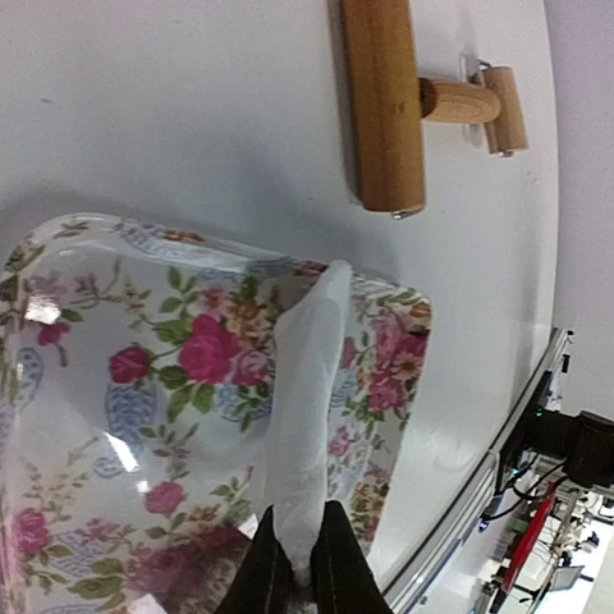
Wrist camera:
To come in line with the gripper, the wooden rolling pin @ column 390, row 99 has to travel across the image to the left.
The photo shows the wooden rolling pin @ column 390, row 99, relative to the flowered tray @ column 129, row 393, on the right.
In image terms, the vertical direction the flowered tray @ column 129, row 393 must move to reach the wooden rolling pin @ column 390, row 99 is up.
